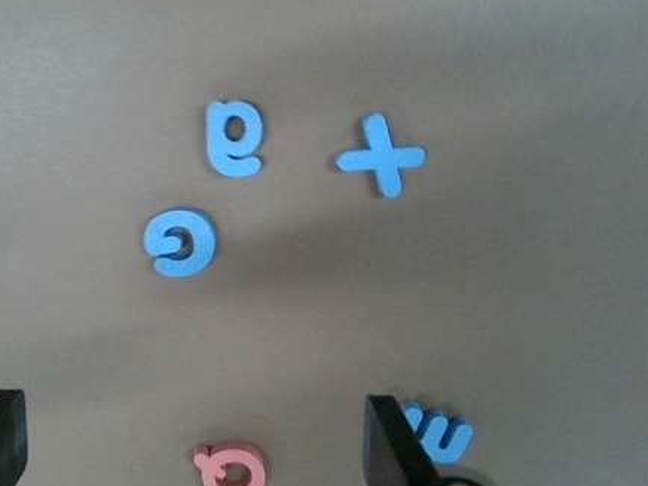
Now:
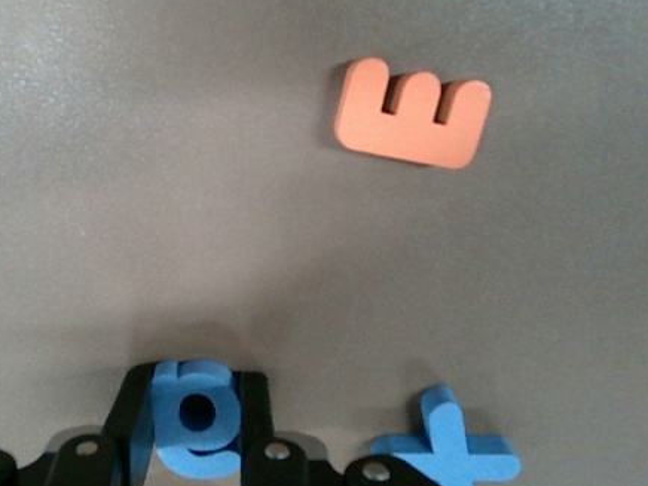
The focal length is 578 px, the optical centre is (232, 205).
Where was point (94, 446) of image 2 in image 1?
on the gripper
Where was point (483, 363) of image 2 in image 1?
[363, 87]
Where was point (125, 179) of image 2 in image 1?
out of view
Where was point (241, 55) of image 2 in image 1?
out of view
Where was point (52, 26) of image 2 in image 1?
out of view
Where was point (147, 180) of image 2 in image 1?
out of view
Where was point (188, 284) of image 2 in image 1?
[181, 52]
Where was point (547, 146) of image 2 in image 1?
out of view
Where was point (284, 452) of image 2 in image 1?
on the gripper
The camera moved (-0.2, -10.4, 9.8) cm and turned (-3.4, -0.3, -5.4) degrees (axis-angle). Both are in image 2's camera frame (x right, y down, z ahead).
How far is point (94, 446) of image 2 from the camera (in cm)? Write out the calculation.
Same point in image 1: it moves with the camera, so can't triangulate
Depth ≈ 12.1 cm
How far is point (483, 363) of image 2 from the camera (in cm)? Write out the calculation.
Same point in image 1: (363, 87)
Lens distortion: small
Without the rotation = (363, 87) rotated by (3.4, 0.3, 5.4) degrees = (380, 64)
Shift in y = 64 − 363 = -299 px
Pixels from centre = 64 − 205 = -141 px
Depth = (focal length × move down − pixels from centre × move ahead) / shift = (578 × (-10.4) − (-141) × 9.8) / (-299) = (-6011.2 − (-1381.8)) / (-299) = -4629.4 / (-299) = 15.5 cm
